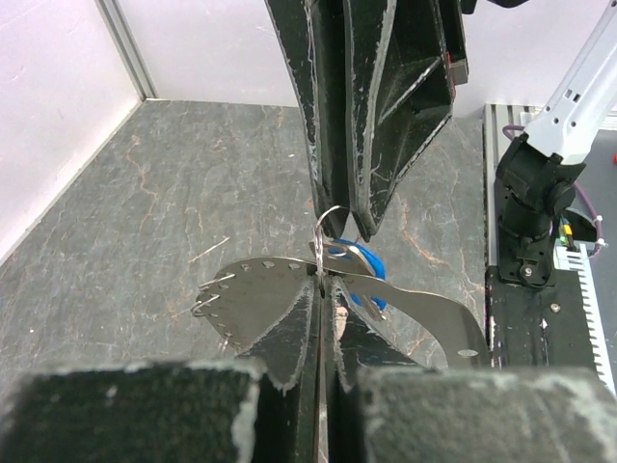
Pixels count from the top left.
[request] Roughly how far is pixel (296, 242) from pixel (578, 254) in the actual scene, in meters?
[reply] 0.39
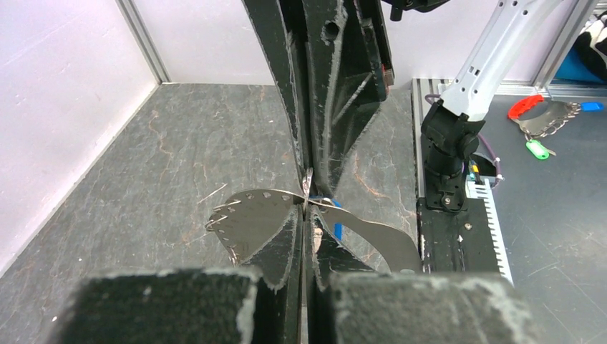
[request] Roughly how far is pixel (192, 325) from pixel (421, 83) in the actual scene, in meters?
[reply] 0.85
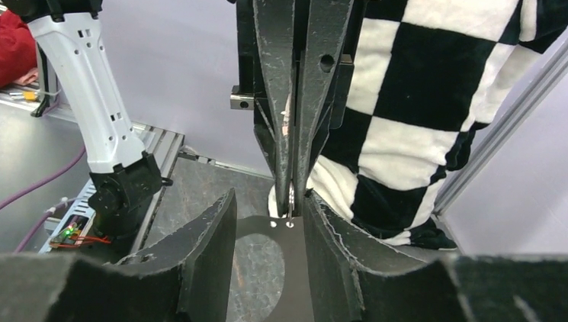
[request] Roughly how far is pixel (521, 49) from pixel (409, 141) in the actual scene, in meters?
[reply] 0.22
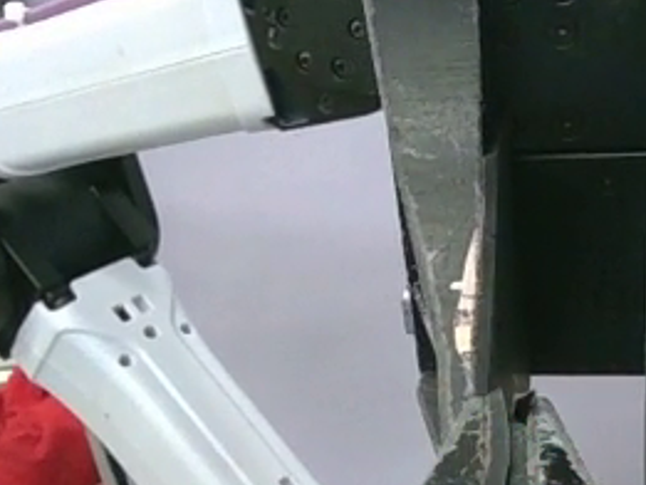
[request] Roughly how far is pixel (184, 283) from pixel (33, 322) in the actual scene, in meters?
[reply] 0.32
